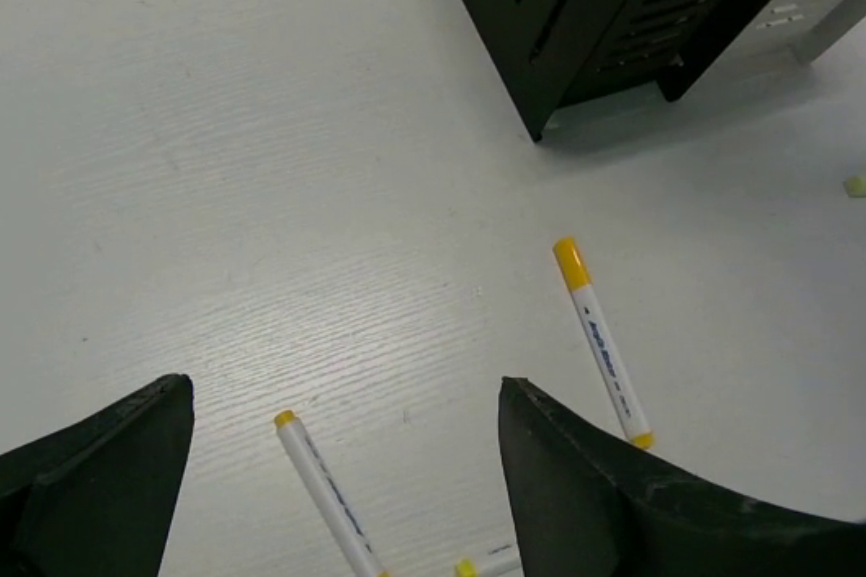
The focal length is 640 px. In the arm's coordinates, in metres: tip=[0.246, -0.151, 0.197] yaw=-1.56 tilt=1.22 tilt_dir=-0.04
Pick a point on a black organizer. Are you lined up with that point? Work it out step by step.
Black organizer: pixel (590, 8)
Going straight down, the gripper lands at: (311, 468)
Error right in the picture ≈ 0.123 m
Error up in the picture ≈ 0.206 m
Picture right, in the arm's axes = (cos(yaw), sin(yaw)) = (cos(-1.56), sin(-1.56)) = (0.011, -1.000)
Picture up, in the arm's axes = (-sin(yaw), cos(yaw)) = (1.000, 0.011)
Move = error right * picture right + error up * picture up = 0.123 * (0.011, -1.000) + 0.206 * (1.000, 0.011) = (0.207, -0.121) m
Goal = tip + move = (0.246, -0.151) + (0.207, -0.121) = (0.453, -0.272) m
Distance to move = sqrt(0.207^2 + (-0.121)^2) = 0.240 m
Lined up (within 0.02 m)? 0.240 >= 0.02, so no
